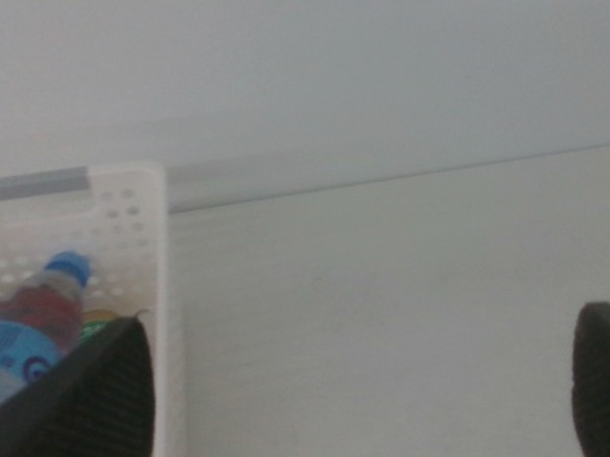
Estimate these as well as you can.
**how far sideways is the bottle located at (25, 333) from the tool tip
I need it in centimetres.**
Roughly 20.2 cm left.

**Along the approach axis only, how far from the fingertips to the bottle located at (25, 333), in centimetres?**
About 27.0 cm along the axis.

